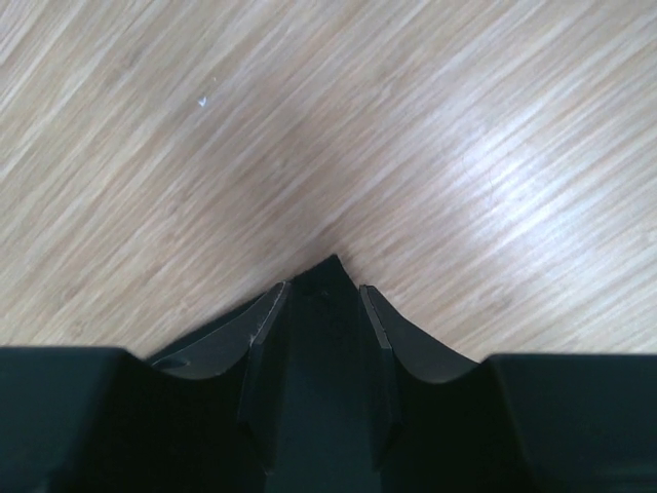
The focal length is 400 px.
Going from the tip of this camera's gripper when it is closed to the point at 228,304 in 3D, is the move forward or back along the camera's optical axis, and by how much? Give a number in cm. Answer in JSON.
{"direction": "forward", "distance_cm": 2.9}

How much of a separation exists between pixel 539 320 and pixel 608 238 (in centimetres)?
4.1

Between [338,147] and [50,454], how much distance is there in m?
0.139

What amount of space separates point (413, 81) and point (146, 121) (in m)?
0.107

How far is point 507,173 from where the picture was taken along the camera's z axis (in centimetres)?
15.1

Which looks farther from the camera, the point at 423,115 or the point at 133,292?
the point at 133,292

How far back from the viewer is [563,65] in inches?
5.52

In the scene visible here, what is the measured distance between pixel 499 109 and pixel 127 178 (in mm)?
151

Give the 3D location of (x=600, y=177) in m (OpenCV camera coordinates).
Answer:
(0.100, -0.026, 0.148)

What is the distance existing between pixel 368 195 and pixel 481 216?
0.148ft

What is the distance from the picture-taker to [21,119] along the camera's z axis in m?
0.168

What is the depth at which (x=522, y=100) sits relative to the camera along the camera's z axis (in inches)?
5.68

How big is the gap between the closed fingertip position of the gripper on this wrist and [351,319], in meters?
0.028

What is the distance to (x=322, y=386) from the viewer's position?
0.179 m

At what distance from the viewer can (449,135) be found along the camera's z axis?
15.0cm

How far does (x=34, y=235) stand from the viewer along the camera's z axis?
18.1 centimetres

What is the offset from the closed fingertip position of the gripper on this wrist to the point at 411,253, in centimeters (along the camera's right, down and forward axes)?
(3.6, -1.5, 1.4)

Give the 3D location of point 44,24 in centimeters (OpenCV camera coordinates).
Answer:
(-11.3, -8.8, 15.8)

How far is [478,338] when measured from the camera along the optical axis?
0.169 meters

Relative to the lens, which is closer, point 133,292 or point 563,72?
point 563,72

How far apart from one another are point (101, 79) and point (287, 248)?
101mm

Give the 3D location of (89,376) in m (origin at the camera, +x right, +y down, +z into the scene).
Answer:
(-0.021, 0.011, 0.034)

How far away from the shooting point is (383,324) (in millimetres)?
103

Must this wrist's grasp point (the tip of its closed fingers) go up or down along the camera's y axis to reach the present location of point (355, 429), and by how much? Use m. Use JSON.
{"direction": "down", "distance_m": 0.066}
